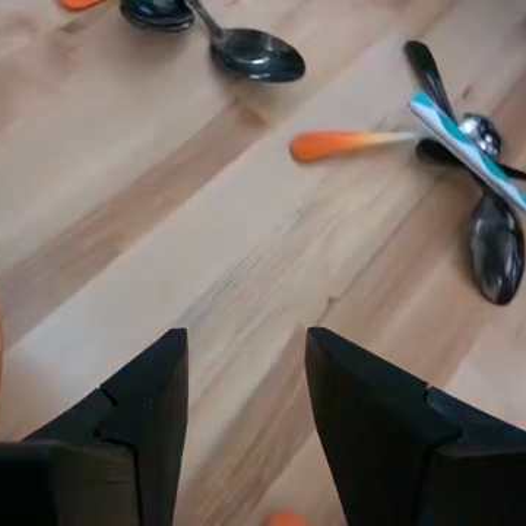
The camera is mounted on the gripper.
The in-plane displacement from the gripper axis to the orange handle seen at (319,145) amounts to 6.0cm right and 2.7cm up.
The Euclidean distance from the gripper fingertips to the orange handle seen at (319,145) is 21.4cm.
